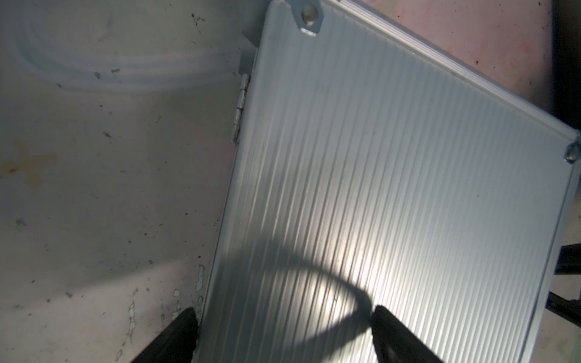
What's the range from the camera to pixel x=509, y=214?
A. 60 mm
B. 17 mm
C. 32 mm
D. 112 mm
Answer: D
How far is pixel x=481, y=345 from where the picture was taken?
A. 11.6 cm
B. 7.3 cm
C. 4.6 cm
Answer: A
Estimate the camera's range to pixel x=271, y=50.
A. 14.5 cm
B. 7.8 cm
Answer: B
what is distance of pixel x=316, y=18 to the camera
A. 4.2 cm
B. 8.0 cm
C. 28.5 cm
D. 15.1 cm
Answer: B
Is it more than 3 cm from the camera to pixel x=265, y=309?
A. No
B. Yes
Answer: B
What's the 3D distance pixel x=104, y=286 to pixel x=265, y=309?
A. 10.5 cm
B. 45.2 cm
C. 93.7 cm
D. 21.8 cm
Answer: A
